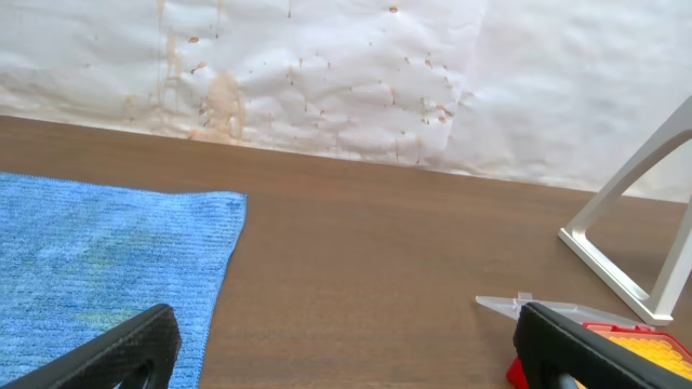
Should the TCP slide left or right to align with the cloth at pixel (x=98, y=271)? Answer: left
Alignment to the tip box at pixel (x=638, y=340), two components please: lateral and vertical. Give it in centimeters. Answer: 22.7 centimetres to the right, 14.9 centimetres down
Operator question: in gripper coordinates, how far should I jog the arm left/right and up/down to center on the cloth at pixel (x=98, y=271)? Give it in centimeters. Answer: 22.5 centimetres to the left, 12.6 centimetres down
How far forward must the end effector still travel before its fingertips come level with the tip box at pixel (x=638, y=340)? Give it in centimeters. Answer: 13.7 centimetres
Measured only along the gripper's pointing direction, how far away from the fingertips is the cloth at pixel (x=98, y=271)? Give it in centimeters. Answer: 16.3 centimetres
